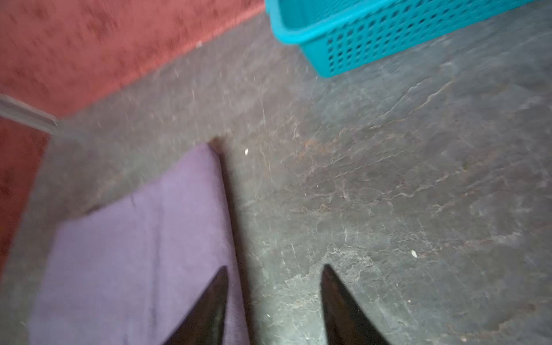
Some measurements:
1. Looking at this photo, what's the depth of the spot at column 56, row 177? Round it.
About 50 cm.
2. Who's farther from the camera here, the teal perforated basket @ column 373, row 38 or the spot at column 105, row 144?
The spot at column 105, row 144.
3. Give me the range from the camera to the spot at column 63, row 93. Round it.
About 55 cm.
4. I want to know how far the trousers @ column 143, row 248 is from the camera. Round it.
About 31 cm.
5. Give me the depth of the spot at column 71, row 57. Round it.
About 46 cm.
